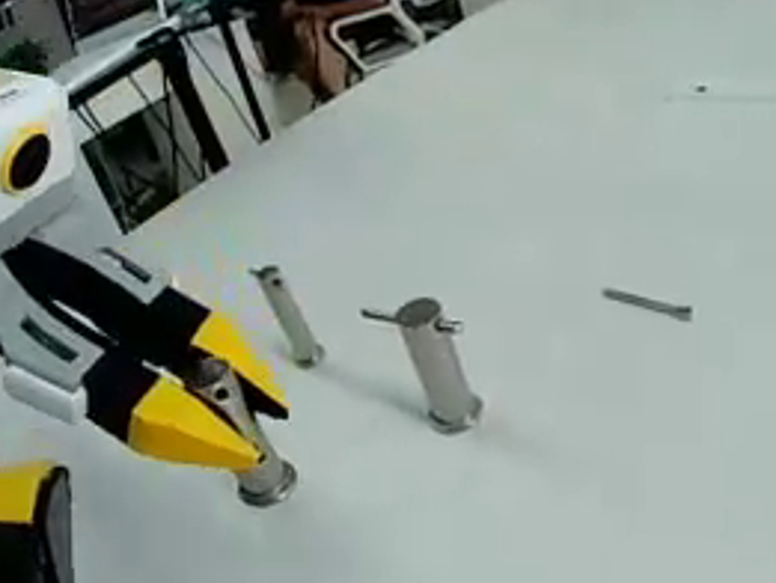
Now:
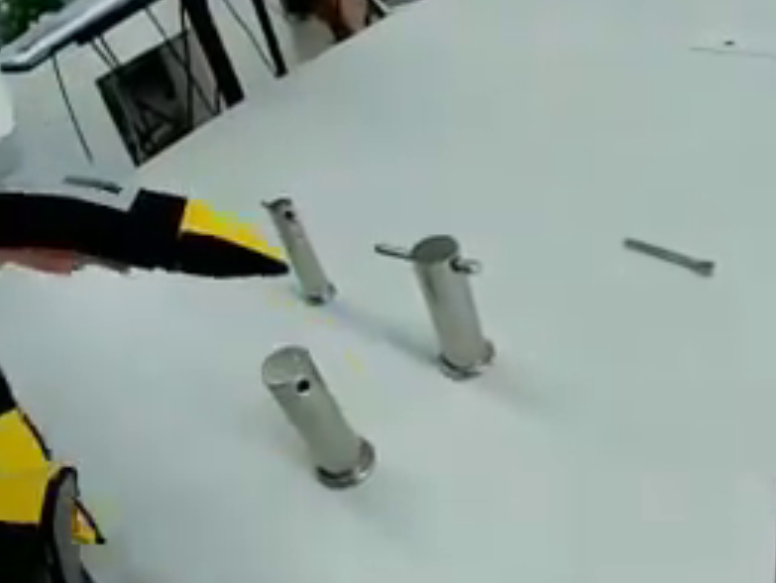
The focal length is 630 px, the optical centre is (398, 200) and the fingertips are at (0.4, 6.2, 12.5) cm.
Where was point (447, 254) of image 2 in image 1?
[431, 315]
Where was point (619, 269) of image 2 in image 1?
[600, 318]
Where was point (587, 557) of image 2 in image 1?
out of view
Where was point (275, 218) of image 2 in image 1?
[263, 285]
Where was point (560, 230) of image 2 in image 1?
[540, 281]
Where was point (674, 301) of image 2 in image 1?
[654, 346]
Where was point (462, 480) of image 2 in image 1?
[455, 529]
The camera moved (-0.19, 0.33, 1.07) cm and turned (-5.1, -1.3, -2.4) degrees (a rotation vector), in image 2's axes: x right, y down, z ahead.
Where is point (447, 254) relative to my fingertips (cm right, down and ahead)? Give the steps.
Same point in image 1: (431, 315)
Lens distortion: small
With the camera's turn undone = (431, 315) rotated by (5.1, 1.3, 2.4) degrees = (441, 260)
Disparity in x = 441 - 447 = -6 px, too small to triangulate
Estimated depth ≈ 24.5 cm
Right of the camera = (x - centre x) * depth / focal length = (447 - 398) * 24.5 / 630 = 1.9 cm
Down from the camera = (y - centre y) * depth / focal length = (254 - 200) * 24.5 / 630 = 2.1 cm
Offset = (right, down, depth) - fingertips = (1.9, 2.1, 24.5) - (0.4, 6.2, 12.5) = (1.5, -4.1, 12.0) cm
Between the fingers? no
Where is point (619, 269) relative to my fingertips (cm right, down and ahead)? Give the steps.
Same point in image 1: (600, 318)
Lens distortion: too large to triangulate
Estimated depth ≈ 30.5 cm
Right of the camera ≈ 11.3 cm
Down from the camera ≈ 3.5 cm
Offset = (right, down, depth) - fingertips = (11.3, 3.5, 30.5) - (0.4, 6.2, 12.5) = (10.9, -2.7, 18.0) cm
Between the fingers? no
